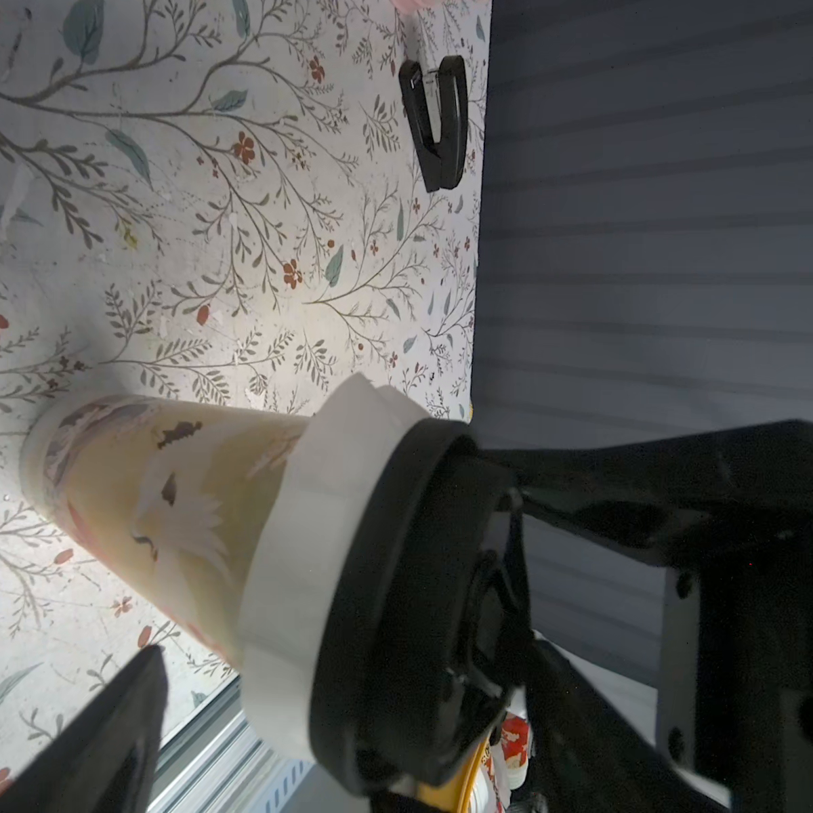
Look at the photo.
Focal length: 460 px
**Question:** Tell me the sideways distance I'd have to cover to line up with the black round plastic lid at column 395, row 598.
**Answer:** About 0.9 centimetres to the right, I think.

**Question:** quick check: the orange-red paper cup at column 143, row 507 left or right of the tool tip
**Answer:** Left!

**Question:** Up or down in the image to point at the black round plastic lid at column 395, row 598?
**Answer:** Looks like up.

**Question:** What's the forward offset of the orange-red paper cup at column 143, row 507 from the fingertips along the tool axis?
**Answer:** Approx. 3.8 centimetres.

